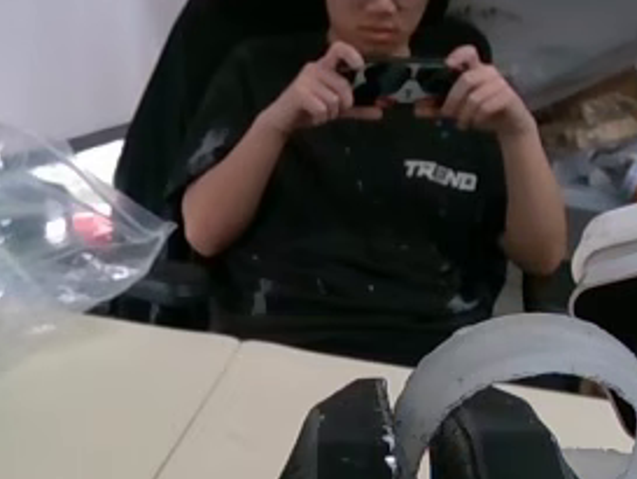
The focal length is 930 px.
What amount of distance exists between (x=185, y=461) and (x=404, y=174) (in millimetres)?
754

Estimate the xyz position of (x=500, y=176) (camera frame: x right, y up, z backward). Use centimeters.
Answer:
(24.6, 8.2, -126.5)

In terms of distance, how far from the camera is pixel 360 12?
1.248 meters

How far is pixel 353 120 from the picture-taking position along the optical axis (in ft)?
4.004

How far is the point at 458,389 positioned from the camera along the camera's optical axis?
8.7 centimetres

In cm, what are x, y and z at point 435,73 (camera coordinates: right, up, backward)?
(13.9, 19.5, -112.5)

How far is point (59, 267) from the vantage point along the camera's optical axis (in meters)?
0.684

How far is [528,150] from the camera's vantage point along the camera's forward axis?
1218mm

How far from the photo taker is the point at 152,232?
2.260 feet

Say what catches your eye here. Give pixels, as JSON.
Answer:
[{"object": "person", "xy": [376, 150]}]

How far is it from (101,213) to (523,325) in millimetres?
628

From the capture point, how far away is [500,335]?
93mm

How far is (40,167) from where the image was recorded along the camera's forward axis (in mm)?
690
